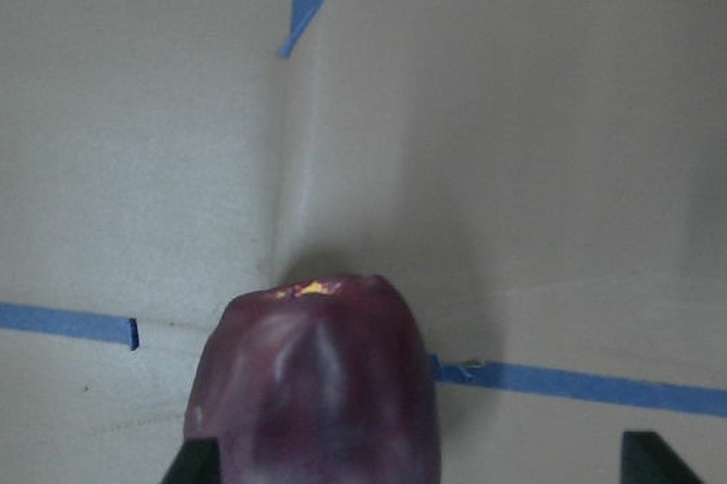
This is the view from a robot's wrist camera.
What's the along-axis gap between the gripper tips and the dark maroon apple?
0.025 m
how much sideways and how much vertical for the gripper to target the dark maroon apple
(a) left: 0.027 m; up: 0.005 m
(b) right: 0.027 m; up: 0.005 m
a
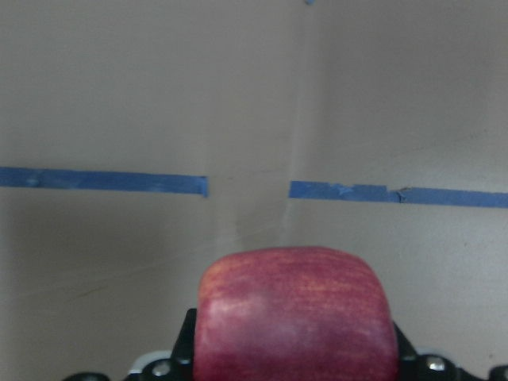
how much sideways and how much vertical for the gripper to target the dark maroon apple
right: 0.000 m; up: 0.013 m
